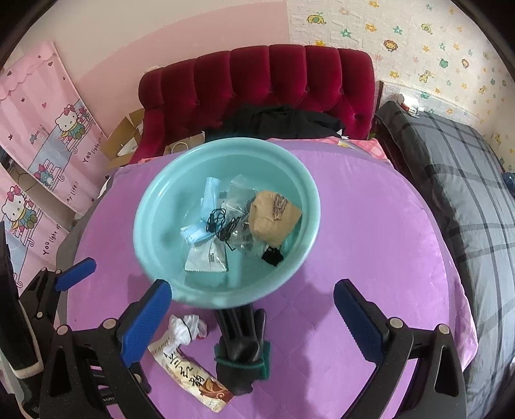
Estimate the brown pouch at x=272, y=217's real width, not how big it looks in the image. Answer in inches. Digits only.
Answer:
2.5
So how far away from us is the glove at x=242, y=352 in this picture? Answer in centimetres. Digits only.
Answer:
21.5
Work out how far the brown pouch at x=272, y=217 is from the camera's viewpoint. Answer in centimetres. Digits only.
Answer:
26.1
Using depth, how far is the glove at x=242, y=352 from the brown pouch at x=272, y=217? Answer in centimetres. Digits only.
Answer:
18.3
